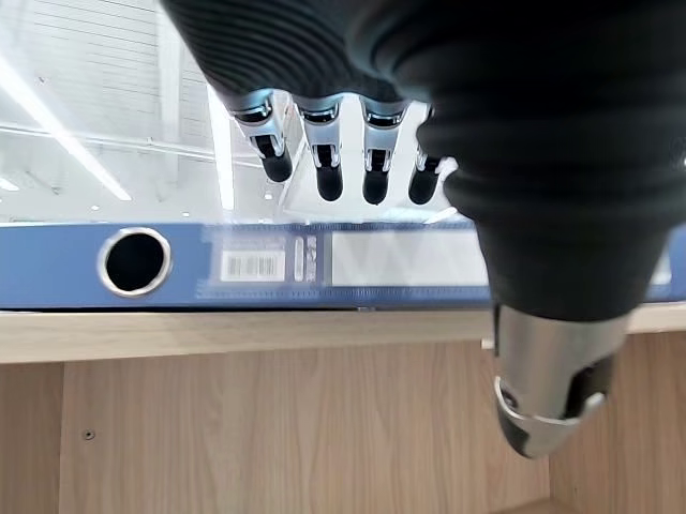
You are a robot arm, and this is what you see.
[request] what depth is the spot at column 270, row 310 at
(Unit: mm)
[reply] 151 mm.
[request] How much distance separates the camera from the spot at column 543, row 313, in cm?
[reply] 6.5 cm.
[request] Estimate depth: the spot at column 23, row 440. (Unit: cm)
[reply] 30.9 cm.
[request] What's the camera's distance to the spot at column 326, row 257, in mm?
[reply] 153 mm.
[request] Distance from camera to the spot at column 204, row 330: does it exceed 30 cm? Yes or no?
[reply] No.
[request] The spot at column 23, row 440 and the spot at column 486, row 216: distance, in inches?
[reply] 17.5 in.
